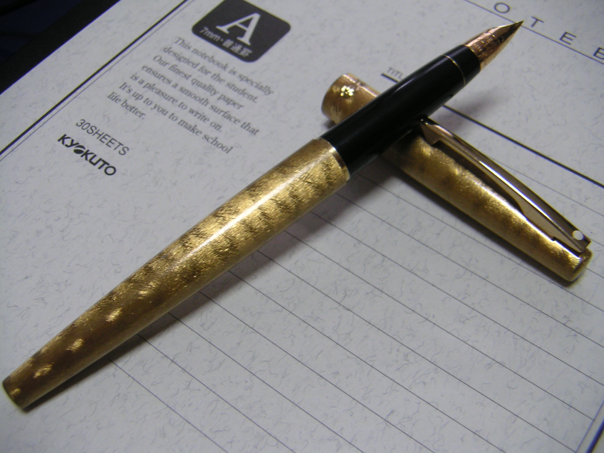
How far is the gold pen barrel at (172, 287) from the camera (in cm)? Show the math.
Edges: (8, 394), (339, 155)
Physical size: about 7.4 cm
Size in the image = sqrt((339 - 8)^2 + (394 - 155)^2) = 408 px
Focal length: about 700 px
Distance = focal length * physical size / size in the image = 700 * 7.4 / 408 = 12.7 cm
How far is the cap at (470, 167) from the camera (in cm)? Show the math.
Edges: (331, 84), (589, 261)
Physical size: about 6.4 cm
Size in the image = sqrt((589 - 331)^2 + (261 - 84)^2) = 313 px
Distance = focal length * physical size / size in the image = 700 * 6.4 / 313 = 14.3 cm
